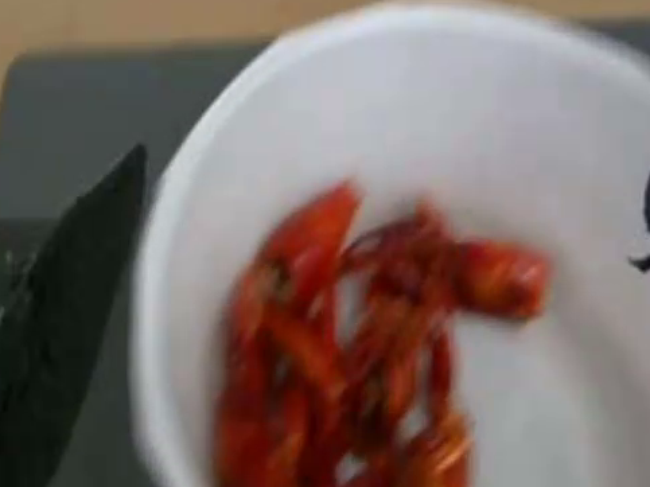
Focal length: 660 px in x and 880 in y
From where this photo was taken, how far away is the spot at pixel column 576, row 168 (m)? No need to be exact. About 0.30 metres.
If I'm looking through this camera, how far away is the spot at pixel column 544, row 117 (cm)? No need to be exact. 30 centimetres or so.
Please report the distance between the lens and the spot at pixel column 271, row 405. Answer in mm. I'd say 249 millimetres.
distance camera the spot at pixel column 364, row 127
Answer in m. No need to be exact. 0.31 metres, roughly.
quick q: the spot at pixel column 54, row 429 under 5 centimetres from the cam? No.
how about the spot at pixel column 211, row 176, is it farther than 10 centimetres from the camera Yes.
